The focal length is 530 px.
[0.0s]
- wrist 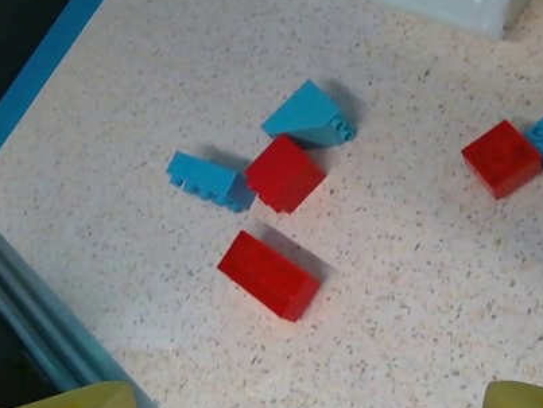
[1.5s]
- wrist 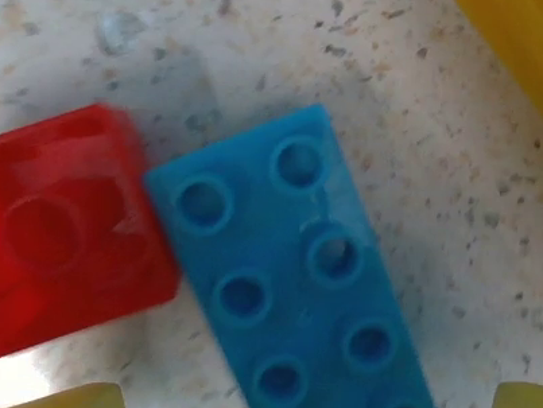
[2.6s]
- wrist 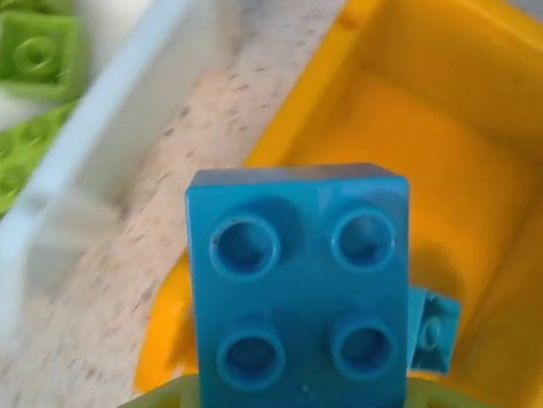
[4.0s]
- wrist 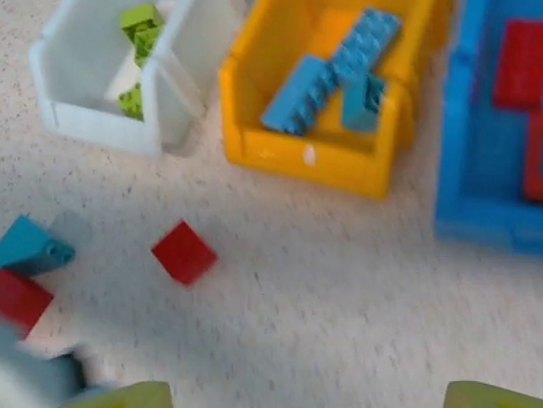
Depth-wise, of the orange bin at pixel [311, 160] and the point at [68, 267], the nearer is the orange bin at pixel [311, 160].
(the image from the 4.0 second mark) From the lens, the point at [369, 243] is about 351 mm away.
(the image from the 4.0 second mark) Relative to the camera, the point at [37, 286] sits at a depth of 404 mm.
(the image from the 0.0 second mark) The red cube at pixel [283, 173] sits 351 mm from the camera.
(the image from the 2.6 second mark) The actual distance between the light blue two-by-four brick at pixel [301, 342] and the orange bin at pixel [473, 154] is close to 190 mm.
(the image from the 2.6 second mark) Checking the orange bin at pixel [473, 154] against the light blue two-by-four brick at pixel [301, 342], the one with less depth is the light blue two-by-four brick.
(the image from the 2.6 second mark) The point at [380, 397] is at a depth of 76 mm.
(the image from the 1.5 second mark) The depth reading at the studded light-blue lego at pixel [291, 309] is 88 mm.
